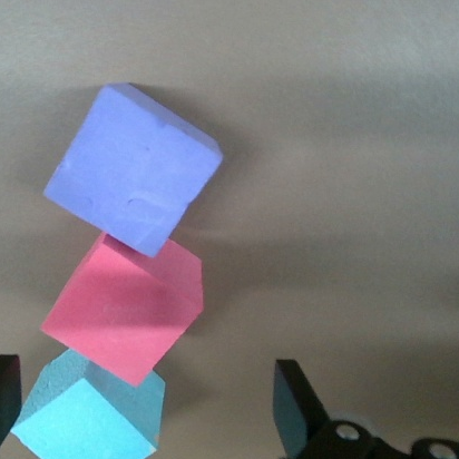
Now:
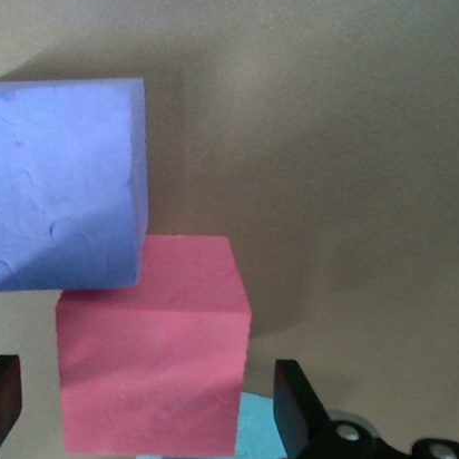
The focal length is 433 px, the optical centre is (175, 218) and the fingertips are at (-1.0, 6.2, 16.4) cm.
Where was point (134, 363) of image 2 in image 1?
[122, 298]
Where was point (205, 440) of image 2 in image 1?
[126, 366]
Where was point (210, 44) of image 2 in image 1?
[263, 147]
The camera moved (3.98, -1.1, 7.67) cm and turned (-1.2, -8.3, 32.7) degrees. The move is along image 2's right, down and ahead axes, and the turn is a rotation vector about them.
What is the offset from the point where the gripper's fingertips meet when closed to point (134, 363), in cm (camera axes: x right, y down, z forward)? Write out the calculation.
In image 1: (122, 298)
Lens distortion: small
With the camera's turn undone = (122, 298) rotated by (1.2, 8.3, -32.7) degrees = (231, 288)
Parallax in x = 231 − 134 = 97 px
Pixels from centre = 231 − 175 = 56 px
Depth = (focal length × move right − pixels from centre × move ahead) / parallax = (433 × 3.98 − 56 × 7.67) / 97 = (1723.34 − 429.52) / 97 = 1293.82 / 97 = 13.3 cm
Right of the camera = (x − centre x) × depth / focal length = (134 − 175) × 13.3 / 433 = -1.3 cm
Down from the camera = (y − centre y) × depth / focal length = (363 − 218) × 13.3 / 433 = 4.5 cm
From the fingertips = (right, down, depth) − fingertips = (-1.3, 4.5, 13.3) − (-1.0, 6.2, 16.4) = (-0.3, -1.7, -3.1) cm
Would closing now pinch that exact spot? no
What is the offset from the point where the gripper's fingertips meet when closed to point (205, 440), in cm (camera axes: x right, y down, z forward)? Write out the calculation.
In image 1: (126, 366)
Lens distortion: small
With the camera's turn undone = (126, 366) rotated by (1.2, 8.3, -32.7) degrees = (271, 343)
Parallax in y = 343 − 440 = -97 px
Pixels from centre = 343 − 218 = 125 px
Depth = (focal length × move down − pixels from centre × move ahead) / parallax = (433 × (-1.1) − 125 × 7.67) / (-97) = (-476.3 − 958.75) / (-97) = -1435.05 / (-97) = 14.8 cm
Right of the camera = (x − centre x) × depth / focal length = (205 − 175) × 14.8 / 433 = 1.0 cm
Down from the camera = (y − centre y) × depth / focal length = (440 − 218) × 14.8 / 433 = 7.6 cm
From the fingertips = (right, down, depth) − fingertips = (1.0, 7.6, 14.8) − (-1.0, 6.2, 16.4) = (2.0, 1.4, -1.6) cm
Would closing now pinch that exact spot? maybe
